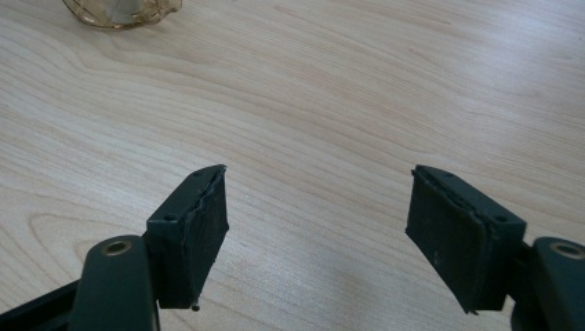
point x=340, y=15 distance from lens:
254 mm
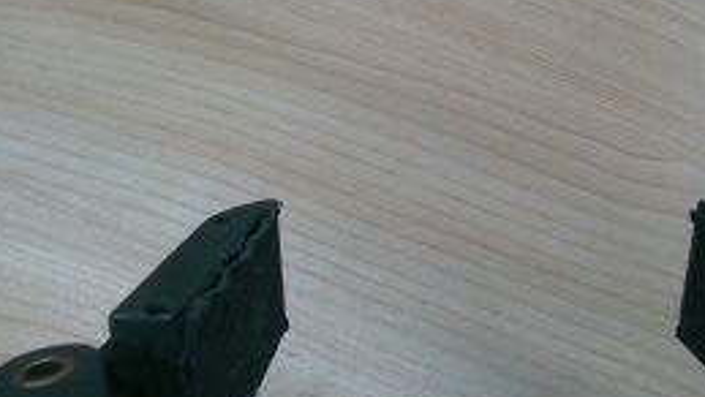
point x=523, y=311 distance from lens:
141 mm
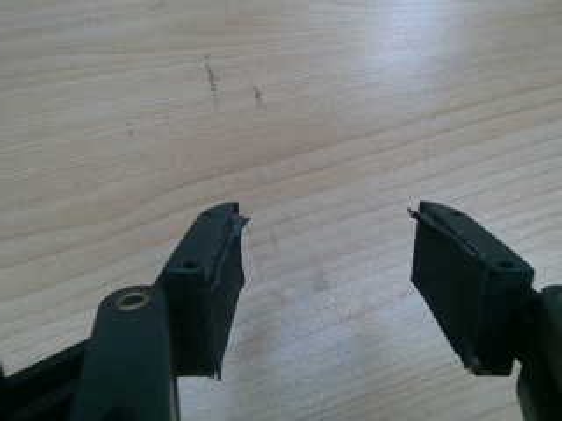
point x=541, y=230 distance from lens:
150 mm
